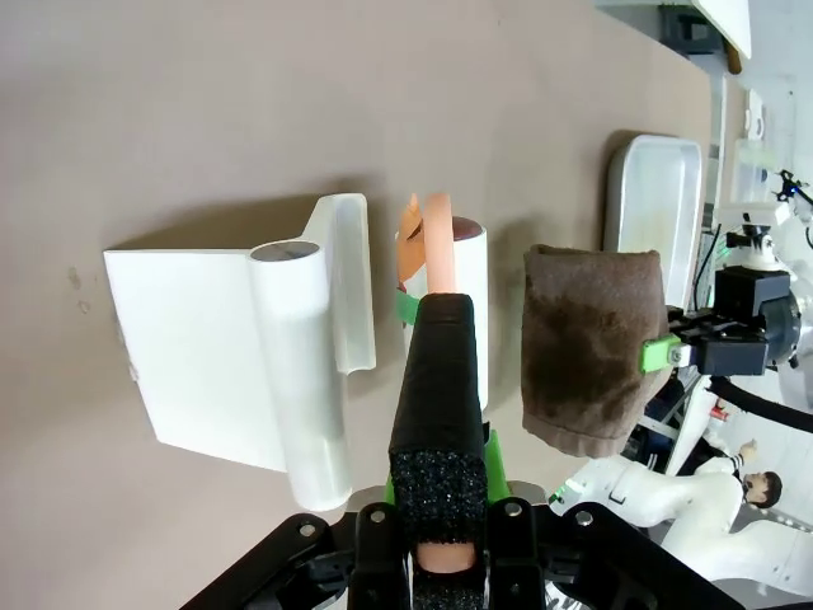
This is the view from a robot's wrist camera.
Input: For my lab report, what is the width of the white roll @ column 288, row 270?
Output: roughly 24 mm
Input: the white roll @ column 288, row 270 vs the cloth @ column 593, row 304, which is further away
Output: The cloth, by depth.
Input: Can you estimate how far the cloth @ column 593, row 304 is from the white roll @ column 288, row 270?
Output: About 242 mm, straight-line.
